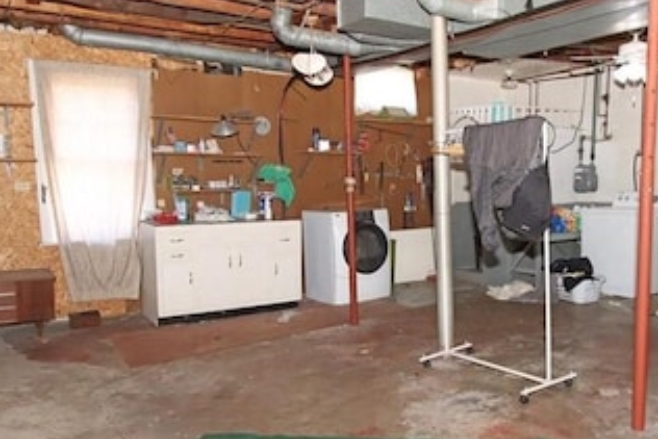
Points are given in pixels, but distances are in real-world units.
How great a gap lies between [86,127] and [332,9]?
2.53 metres

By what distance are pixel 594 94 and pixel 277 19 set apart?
415cm

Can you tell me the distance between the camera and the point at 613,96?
22.7ft

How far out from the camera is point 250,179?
688 cm

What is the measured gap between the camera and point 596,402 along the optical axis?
129 inches

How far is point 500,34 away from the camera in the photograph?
430cm

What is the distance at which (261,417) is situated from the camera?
3465 mm

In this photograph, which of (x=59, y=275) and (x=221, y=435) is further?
(x=59, y=275)

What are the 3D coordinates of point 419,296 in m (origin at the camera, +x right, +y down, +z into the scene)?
(1.00, 0.83, 6.57)

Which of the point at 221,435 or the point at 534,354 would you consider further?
the point at 534,354

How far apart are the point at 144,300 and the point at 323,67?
278cm

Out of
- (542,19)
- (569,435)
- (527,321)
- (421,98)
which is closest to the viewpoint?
(569,435)

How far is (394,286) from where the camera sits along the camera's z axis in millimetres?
7088

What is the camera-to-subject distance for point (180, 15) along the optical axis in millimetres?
5495

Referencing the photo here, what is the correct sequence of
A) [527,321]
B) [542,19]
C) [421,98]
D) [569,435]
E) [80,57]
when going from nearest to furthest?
[569,435] < [542,19] < [527,321] < [80,57] < [421,98]

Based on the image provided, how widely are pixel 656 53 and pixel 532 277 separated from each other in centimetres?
422

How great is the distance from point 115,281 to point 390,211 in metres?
3.17

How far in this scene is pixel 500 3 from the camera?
3969 millimetres

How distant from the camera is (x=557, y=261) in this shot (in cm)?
625

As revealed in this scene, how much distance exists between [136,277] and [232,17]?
2.58 metres

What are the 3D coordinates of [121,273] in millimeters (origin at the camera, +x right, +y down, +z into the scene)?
(-1894, 524, 6175)

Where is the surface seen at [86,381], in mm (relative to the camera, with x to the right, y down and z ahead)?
(-1543, 1068, 4274)

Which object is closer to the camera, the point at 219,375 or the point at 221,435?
the point at 221,435
